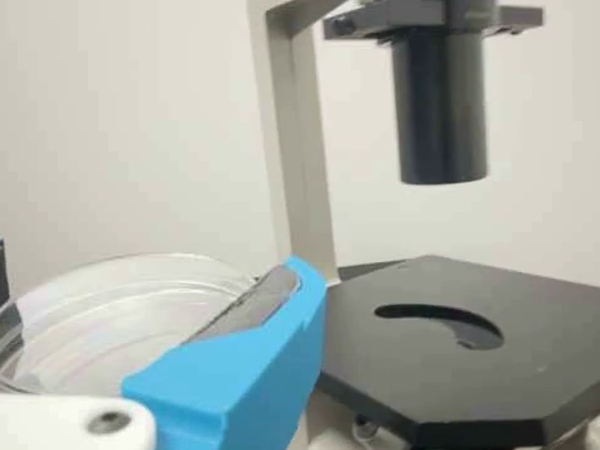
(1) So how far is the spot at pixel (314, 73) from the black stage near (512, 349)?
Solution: approx 22.8 centimetres
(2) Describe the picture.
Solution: A blue gripper finger is beside a clear round dish, near what looks like a microscope with a flat black stage, against a plain pale wall.
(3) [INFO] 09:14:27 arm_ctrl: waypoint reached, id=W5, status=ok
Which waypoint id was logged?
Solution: Waypoint W5
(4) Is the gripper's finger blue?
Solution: Yes, it's blue.
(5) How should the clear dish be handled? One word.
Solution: Gently
